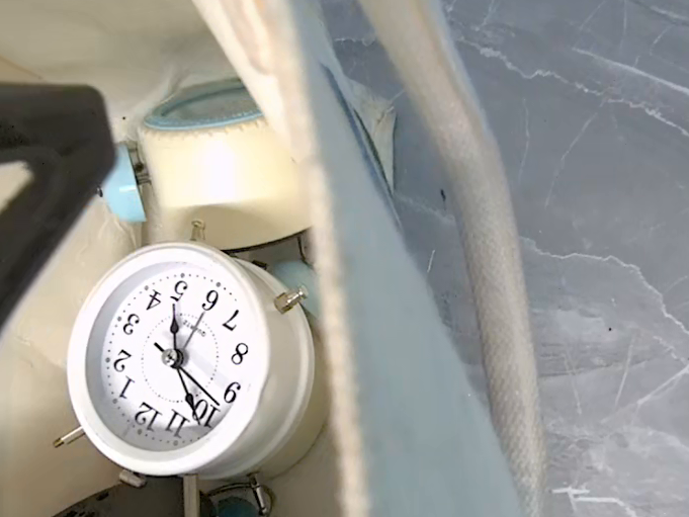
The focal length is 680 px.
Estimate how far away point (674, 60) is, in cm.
35.1
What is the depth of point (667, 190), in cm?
34.1
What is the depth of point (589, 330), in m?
0.33
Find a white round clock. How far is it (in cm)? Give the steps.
Pixel: (192, 353)
Edge pixels: (195, 243), (195, 474)
Span in the image = 474 - 243 = 231 px
True span ~ 8.7 cm
Distance = focal length * true span / span in the image = 680 * 8.7 / 231 = 25.6 cm
